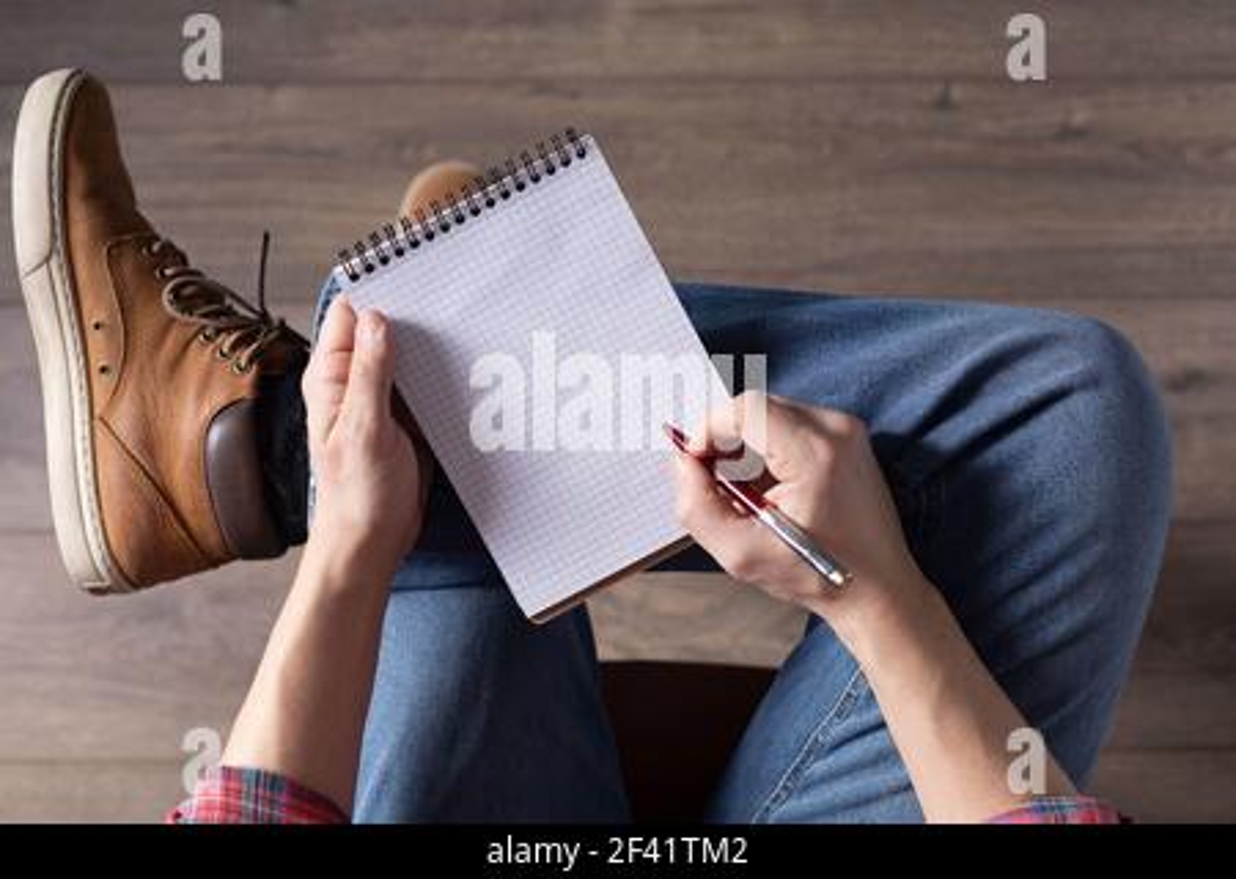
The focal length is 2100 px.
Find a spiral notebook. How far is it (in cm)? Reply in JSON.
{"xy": [545, 363], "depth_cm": 104.8}
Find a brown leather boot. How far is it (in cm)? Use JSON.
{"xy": [135, 363], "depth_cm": 115.2}
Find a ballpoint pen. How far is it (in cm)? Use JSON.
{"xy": [770, 517], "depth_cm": 96.3}
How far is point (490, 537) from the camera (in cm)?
104.4
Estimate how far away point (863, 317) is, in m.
1.062
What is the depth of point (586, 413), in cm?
104.8
